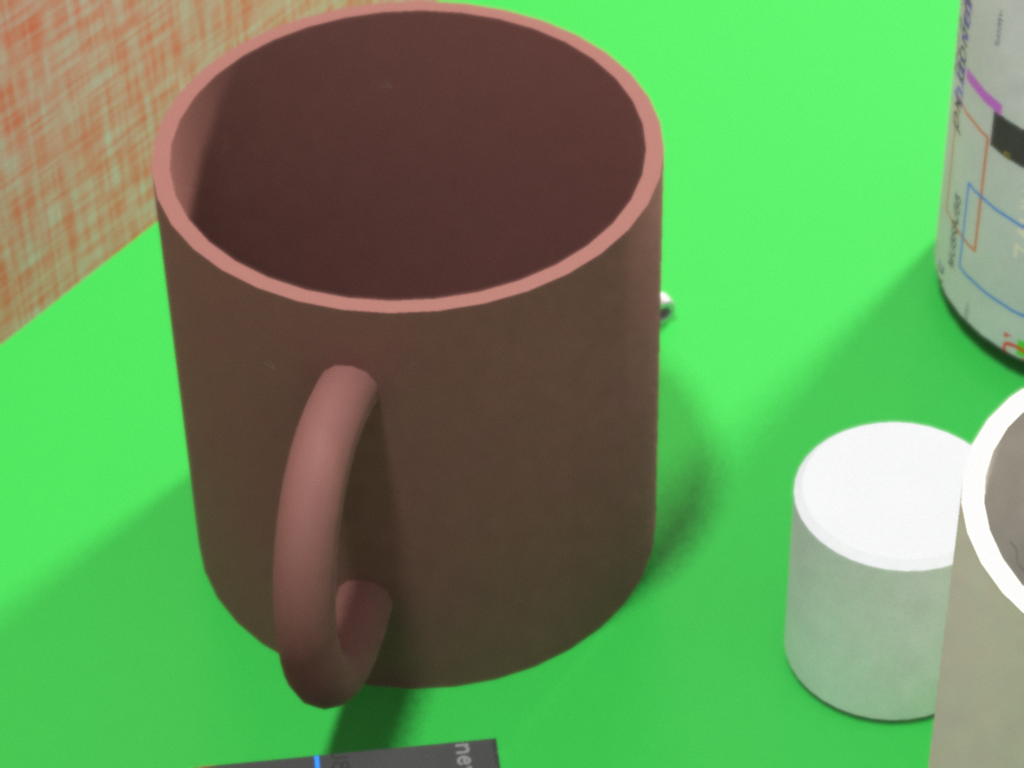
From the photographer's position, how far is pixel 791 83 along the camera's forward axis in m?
0.647

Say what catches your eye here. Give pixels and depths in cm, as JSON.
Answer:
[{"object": "cylinder", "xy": [874, 567], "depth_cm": 48.2}]

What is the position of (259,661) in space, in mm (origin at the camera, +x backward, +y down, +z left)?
(-520, 50, 45)

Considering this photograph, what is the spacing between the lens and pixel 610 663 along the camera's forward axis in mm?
518

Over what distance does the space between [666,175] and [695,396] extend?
0.071m

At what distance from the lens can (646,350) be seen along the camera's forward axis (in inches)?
19.58

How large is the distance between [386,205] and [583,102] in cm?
5.1

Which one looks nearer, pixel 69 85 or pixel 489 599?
pixel 489 599

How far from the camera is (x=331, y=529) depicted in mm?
450

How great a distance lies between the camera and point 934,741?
0.428 metres

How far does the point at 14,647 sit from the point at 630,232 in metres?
0.141

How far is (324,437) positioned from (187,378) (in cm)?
5.5

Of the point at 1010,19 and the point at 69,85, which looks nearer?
the point at 1010,19

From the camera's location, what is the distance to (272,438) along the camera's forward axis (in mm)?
483

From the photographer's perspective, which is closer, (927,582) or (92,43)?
(927,582)

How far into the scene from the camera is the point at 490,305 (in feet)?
1.503

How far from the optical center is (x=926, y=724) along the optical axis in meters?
0.506

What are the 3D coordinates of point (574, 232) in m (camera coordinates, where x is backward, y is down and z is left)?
(-0.536, -0.028, -0.012)
